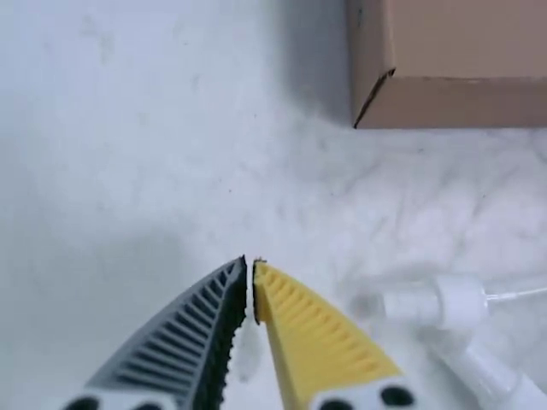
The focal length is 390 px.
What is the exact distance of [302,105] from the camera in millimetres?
184

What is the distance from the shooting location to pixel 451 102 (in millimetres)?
153

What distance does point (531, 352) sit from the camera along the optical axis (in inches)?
6.50

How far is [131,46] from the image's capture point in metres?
0.188

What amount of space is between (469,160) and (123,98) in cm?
16.5

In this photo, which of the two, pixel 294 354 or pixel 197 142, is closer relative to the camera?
pixel 294 354

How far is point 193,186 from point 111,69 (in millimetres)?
71

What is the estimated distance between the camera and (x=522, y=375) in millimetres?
160

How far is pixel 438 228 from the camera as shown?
174 mm

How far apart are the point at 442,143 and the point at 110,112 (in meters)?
0.156

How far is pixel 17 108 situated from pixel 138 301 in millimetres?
108

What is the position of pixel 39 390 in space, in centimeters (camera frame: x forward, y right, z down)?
(16.0, -9.8, 7.7)

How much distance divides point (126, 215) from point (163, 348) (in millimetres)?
96

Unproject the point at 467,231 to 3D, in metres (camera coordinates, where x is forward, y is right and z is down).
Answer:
(0.174, 0.087, 0.011)

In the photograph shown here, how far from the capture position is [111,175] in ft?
0.578

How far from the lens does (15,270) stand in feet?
0.553

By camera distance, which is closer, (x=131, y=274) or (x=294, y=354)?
(x=294, y=354)

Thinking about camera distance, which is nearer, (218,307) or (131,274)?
(218,307)

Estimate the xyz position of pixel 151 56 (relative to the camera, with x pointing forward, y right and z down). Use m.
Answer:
(0.187, -0.059, -0.072)

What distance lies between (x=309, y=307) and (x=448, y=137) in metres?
0.118

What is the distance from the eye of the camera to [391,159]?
18.0 centimetres
